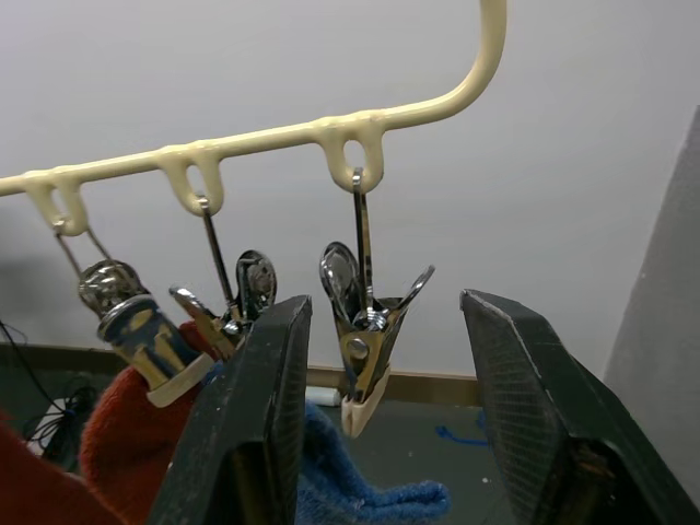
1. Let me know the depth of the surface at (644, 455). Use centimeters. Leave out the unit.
5.9
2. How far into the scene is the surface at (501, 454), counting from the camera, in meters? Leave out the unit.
0.082
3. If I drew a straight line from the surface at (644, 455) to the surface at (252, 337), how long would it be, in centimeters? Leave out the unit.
6.3
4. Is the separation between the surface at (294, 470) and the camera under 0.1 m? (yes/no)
yes
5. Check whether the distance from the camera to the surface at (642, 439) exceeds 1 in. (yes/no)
yes
